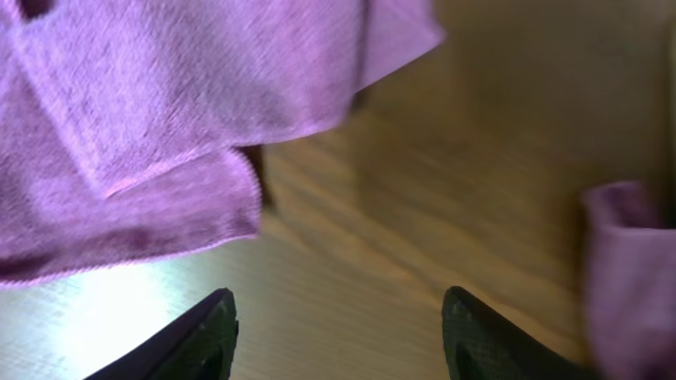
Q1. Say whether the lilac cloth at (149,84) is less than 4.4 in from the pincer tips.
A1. Nope.

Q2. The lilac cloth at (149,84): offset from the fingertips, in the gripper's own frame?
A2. Left: 3.7 in; up: 1.9 in; forward: 4.2 in.

